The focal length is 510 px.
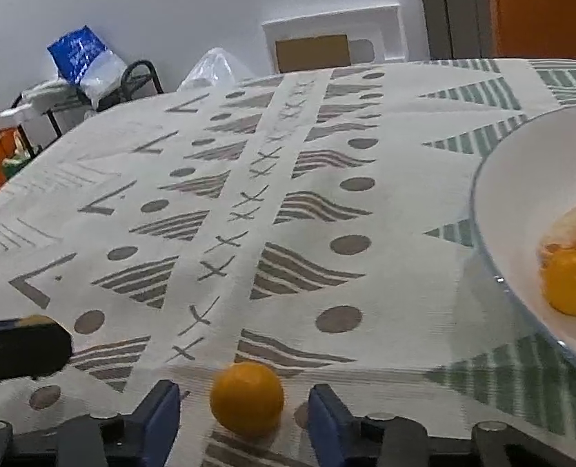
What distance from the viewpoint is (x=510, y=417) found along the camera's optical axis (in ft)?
0.496

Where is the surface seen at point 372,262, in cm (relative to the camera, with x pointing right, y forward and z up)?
(3.8, 22.7, -1.2)

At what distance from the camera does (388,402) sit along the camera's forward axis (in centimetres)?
16.7

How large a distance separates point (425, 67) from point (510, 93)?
0.097m

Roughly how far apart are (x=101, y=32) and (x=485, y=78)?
5.918ft

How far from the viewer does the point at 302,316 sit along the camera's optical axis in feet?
0.688

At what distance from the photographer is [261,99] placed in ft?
1.439

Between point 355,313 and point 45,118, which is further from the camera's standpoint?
point 45,118

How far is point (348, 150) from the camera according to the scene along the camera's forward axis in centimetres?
30.9

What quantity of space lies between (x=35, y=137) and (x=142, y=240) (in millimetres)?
2037

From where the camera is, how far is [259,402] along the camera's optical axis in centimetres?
16.1

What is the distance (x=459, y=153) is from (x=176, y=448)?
8.66 inches

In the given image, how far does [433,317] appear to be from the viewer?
0.193 meters

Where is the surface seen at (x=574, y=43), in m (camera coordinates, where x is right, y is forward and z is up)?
(0.356, 0.535, 0.238)

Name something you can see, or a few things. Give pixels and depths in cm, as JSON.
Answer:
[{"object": "white bowl", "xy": [574, 160], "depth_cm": 22.2}, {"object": "small orange", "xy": [246, 398], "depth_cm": 16.1}]

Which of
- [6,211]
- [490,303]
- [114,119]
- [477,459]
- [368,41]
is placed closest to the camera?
[477,459]

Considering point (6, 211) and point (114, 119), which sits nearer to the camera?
point (6, 211)

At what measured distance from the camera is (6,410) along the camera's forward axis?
0.644 ft
